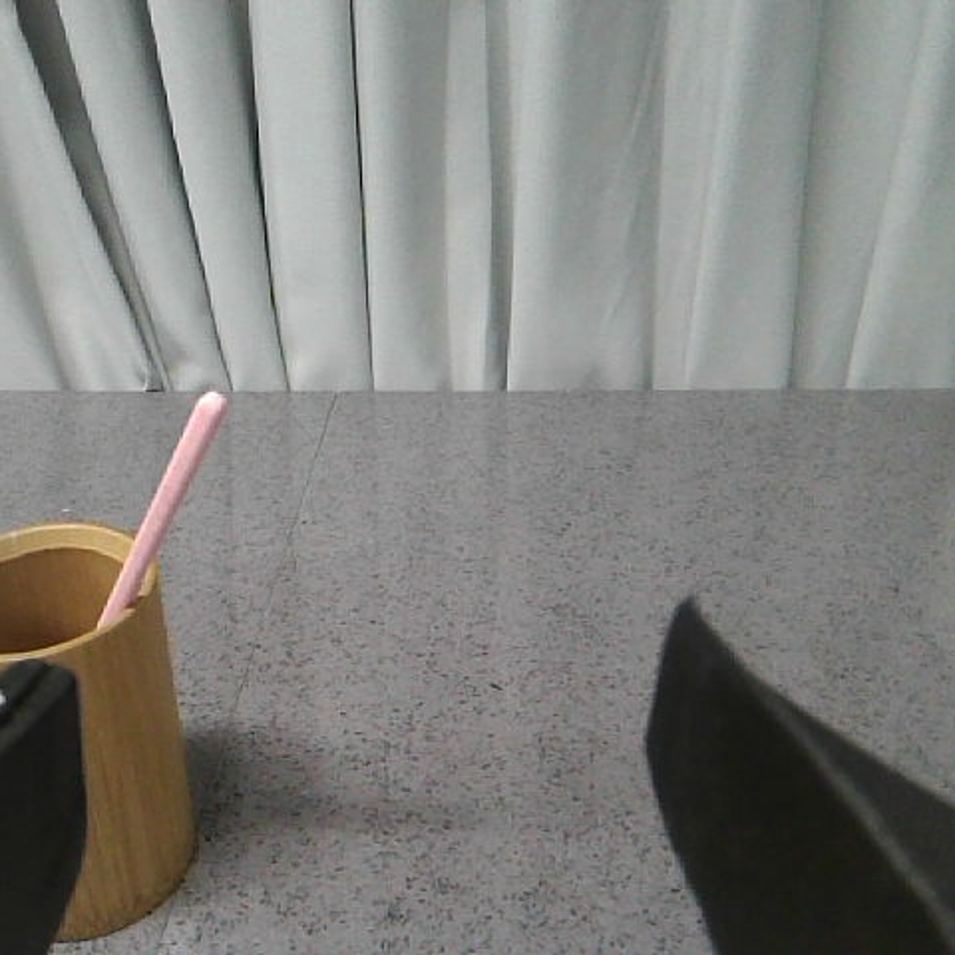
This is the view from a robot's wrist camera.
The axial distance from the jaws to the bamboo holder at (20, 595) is 23cm.
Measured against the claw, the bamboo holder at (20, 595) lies left.
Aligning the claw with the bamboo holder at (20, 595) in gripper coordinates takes 13cm left and 11cm down.
